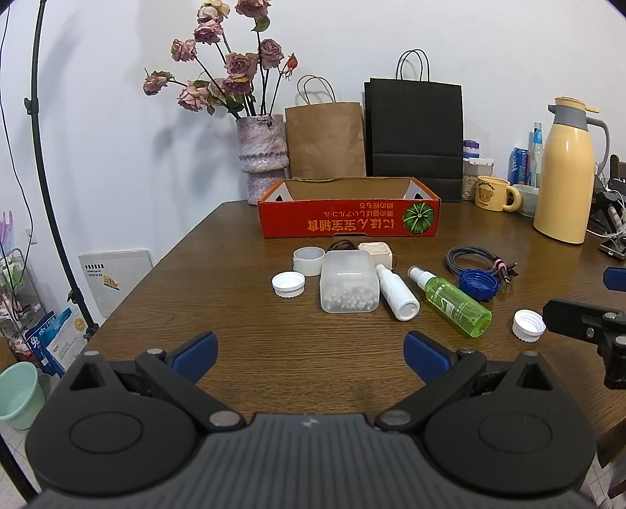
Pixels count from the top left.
estimated depth of the white bottle at 395,292 ... 31.4 cm
the beige charger at 376,253 ↔ point 426,282 distance ... 8.5 cm
the mug at 494,193 distance from viewpoint ... 64.2 cm
the red cardboard box at 348,223 distance to camera ... 52.2 cm
